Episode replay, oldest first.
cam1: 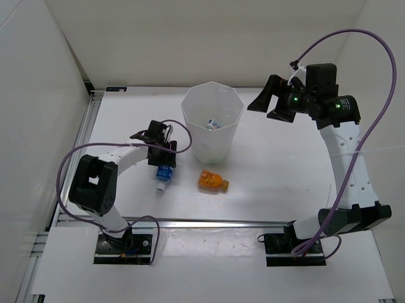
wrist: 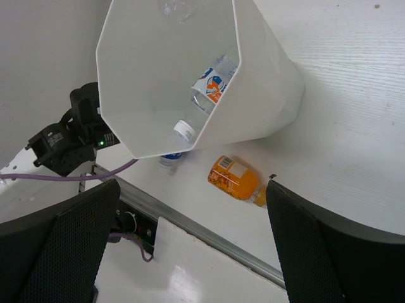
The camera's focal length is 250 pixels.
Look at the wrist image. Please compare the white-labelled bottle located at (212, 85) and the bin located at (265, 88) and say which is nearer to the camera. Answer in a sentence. Pretty sure it's the bin.
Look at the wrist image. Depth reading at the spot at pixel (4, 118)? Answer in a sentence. It's 697 mm away.
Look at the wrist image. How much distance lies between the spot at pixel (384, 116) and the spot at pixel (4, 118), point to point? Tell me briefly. Approximately 902 mm.
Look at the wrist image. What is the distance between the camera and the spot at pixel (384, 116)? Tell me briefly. 367 mm, roughly.
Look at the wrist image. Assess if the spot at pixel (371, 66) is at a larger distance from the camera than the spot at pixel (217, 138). Yes.
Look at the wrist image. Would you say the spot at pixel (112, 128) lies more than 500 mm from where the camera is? No.
